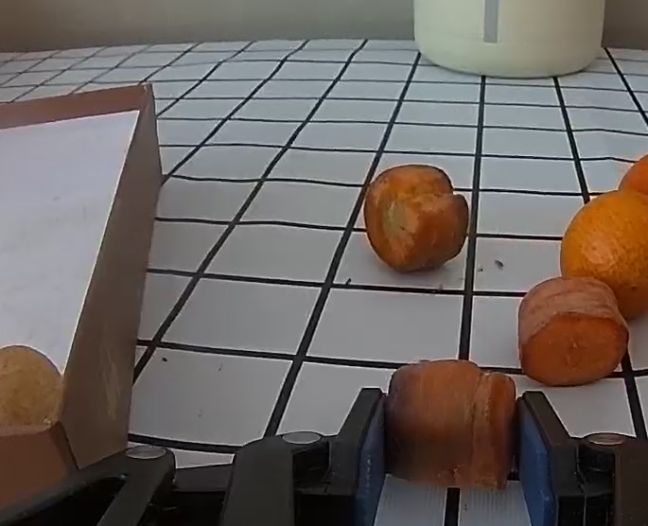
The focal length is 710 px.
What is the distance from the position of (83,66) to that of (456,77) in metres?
0.301

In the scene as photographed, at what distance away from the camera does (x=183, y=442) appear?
0.178 metres

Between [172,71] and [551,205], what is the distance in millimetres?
320

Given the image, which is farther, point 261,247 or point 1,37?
point 1,37

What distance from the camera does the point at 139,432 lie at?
0.182m

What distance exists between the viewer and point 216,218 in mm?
286

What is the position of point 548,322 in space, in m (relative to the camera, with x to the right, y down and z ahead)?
(0.057, 0.015, 0.174)

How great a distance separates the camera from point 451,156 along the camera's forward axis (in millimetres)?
329

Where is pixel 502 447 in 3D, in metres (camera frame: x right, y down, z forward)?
(0.033, 0.036, 0.130)

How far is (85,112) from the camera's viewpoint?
29.3 cm

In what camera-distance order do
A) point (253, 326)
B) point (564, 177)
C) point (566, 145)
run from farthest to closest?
point (566, 145), point (564, 177), point (253, 326)

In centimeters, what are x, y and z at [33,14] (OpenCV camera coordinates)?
(-30.0, -24.0, 63.7)

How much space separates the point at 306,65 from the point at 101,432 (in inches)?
14.91

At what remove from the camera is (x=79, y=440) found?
0.130m

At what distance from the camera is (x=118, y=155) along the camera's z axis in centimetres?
30.3

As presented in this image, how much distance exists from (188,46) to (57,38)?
180mm

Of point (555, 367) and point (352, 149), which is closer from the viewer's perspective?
point (555, 367)

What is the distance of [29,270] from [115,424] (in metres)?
0.114

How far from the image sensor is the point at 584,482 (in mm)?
95

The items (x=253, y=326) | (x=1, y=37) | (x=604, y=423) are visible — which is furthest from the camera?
(x=1, y=37)

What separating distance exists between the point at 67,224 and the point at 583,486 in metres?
0.246

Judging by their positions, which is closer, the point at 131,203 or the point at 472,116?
the point at 131,203

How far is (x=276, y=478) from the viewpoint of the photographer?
0.092 metres
